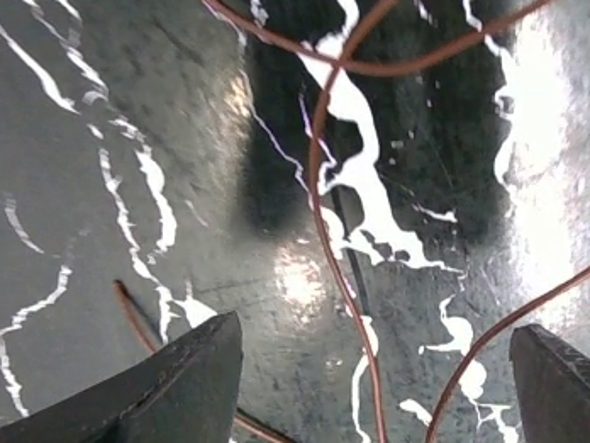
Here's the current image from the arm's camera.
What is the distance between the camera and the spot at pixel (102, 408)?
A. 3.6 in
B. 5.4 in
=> A. 3.6 in
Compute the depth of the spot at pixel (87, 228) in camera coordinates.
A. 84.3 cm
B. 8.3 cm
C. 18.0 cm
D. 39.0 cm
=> C. 18.0 cm
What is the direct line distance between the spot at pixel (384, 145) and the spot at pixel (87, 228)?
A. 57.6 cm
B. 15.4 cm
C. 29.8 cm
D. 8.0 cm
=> D. 8.0 cm
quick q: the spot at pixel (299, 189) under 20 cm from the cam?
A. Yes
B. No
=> A. Yes
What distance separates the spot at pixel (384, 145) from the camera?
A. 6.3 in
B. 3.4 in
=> A. 6.3 in
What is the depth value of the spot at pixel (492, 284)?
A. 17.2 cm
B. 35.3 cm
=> A. 17.2 cm
